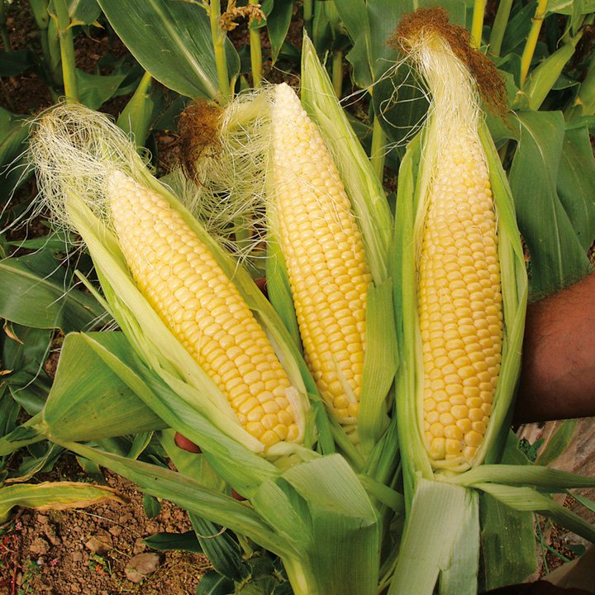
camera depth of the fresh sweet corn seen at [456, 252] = 48.8cm
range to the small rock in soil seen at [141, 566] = 71.3cm
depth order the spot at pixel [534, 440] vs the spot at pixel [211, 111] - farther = the spot at pixel [534, 440]
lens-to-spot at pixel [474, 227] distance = 49.5cm
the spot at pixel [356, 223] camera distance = 53.5cm
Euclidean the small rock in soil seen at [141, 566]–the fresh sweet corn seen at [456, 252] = 40.2cm
